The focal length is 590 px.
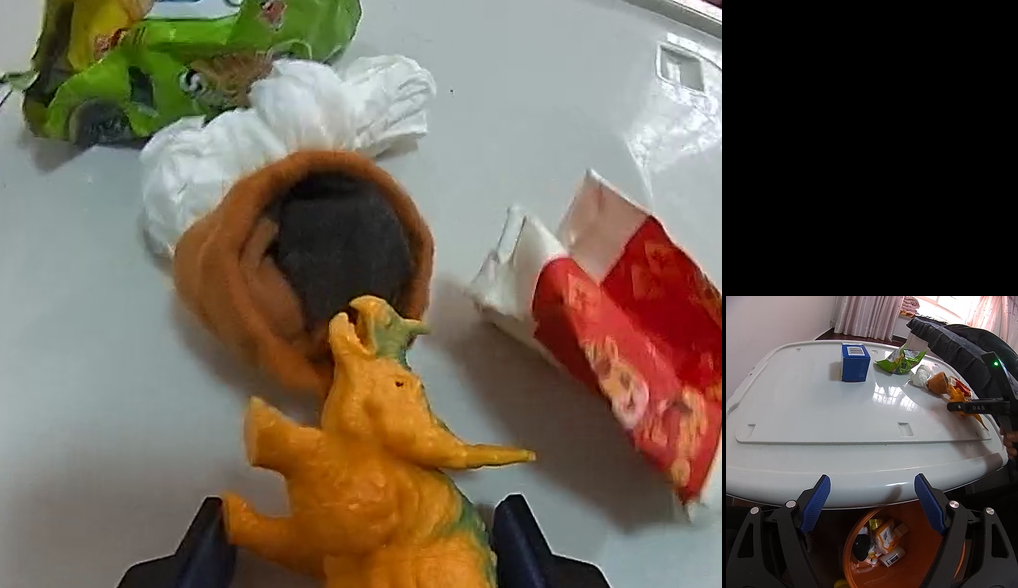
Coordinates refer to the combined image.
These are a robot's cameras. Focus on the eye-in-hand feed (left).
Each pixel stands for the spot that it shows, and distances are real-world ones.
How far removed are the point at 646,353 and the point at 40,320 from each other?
0.15m

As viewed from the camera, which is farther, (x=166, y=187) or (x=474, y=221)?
(x=474, y=221)

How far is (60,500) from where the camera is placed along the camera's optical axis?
11.8 cm

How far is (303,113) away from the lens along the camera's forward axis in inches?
5.56

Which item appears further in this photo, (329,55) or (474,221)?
(329,55)

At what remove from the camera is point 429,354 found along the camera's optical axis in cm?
14.0

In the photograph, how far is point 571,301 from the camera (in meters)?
0.10

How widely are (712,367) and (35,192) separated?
0.659 feet

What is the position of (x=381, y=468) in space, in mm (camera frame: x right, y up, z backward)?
(3, -27, -88)

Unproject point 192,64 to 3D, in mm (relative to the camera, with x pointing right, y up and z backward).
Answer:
(-49, 68, -159)

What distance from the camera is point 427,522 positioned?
0.09 meters

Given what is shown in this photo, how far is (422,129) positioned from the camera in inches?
6.64

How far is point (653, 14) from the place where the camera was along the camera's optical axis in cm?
23.4

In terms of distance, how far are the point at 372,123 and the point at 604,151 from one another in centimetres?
8.2

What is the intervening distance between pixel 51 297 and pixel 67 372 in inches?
1.01

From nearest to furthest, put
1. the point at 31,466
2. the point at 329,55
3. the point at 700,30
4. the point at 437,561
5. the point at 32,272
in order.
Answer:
the point at 437,561
the point at 31,466
the point at 32,272
the point at 329,55
the point at 700,30

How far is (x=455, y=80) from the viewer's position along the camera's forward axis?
0.646ft
